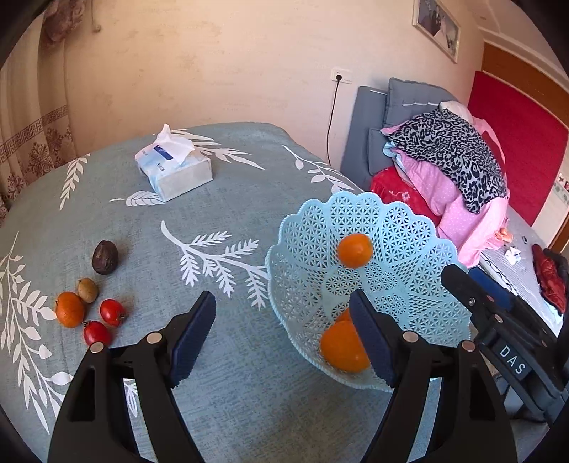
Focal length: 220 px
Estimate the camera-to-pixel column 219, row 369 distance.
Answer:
Seen from the camera, pixel column 219, row 369 lies at a depth of 6.1 in.
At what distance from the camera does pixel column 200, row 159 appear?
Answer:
Relative to the camera, pixel column 200, row 159 sits at a depth of 11.8 in.
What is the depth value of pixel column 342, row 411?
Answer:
Pixel column 342, row 411 lies at roughly 5.3 in from the camera.
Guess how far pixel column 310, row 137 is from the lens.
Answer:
The depth of pixel column 310, row 137 is 52.5 in.
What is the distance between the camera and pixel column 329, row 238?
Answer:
Pixel column 329, row 238 sits 9.8 in from the camera.
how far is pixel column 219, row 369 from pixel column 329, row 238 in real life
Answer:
The real-world distance between pixel column 329, row 238 and pixel column 219, row 369 is approximately 7.1 in.
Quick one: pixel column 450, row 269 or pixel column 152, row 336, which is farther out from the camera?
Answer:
For pixel column 152, row 336 versus pixel column 450, row 269, the deeper object is pixel column 450, row 269.
